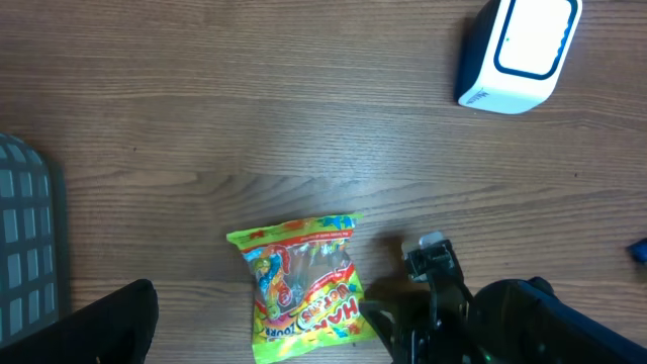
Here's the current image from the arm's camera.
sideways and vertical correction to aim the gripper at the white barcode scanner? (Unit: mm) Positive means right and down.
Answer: +202, -55
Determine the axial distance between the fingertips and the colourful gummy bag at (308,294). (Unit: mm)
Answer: 188
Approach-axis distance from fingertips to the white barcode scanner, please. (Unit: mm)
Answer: 301
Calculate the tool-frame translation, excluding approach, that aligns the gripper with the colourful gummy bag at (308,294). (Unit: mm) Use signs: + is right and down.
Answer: -17, +186
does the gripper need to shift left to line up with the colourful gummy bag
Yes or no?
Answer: yes
